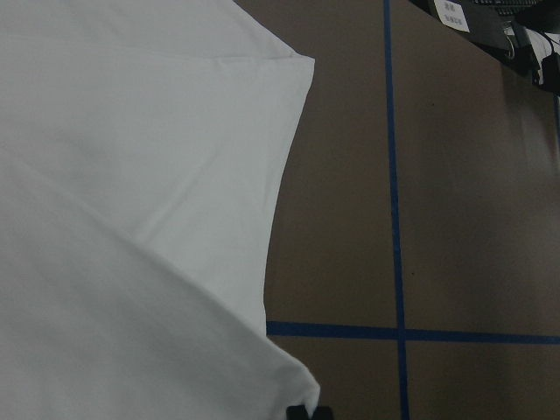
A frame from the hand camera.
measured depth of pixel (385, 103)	435 millimeters.
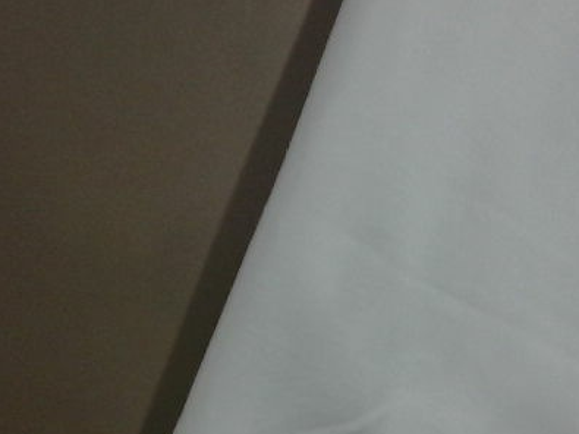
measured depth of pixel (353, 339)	193 millimeters.
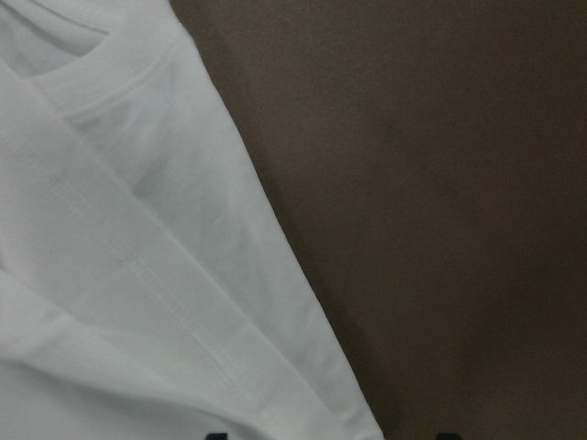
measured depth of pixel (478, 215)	164 millimeters.
